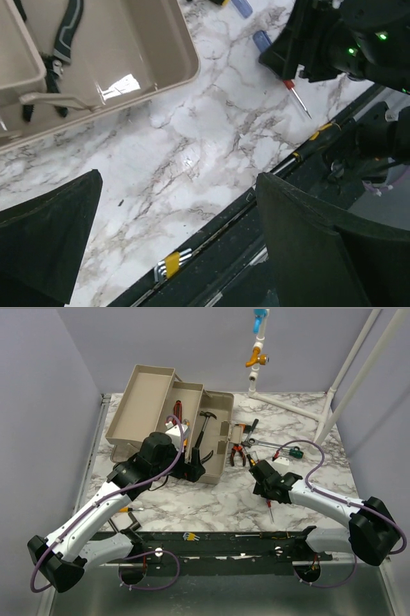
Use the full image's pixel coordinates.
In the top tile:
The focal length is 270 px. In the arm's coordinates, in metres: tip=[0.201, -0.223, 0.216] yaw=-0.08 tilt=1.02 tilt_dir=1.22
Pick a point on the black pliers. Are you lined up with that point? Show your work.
Black pliers: pixel (65, 24)
Spot straight below the gripper: (120, 173)
Error right in the picture ≈ -0.068 m
Error up in the picture ≈ 0.168 m
Picture right, in the arm's axes = (cos(yaw), sin(yaw)) = (cos(-0.08), sin(-0.08)) = (0.997, -0.080)
Picture up, in the arm's axes = (-sin(yaw), cos(yaw)) = (0.080, 0.997)
Move = error right * picture right + error up * picture up = -0.068 * (0.997, -0.080) + 0.168 * (0.080, 0.997) = (-0.054, 0.173) m
Target = tip + move = (0.201, -0.223) + (-0.054, 0.173) = (0.147, -0.050) m
Length of the move = sqrt((-0.054)^2 + 0.173^2) = 0.181 m
Lined up (within 0.02 m)? 0.181 >= 0.02, so no
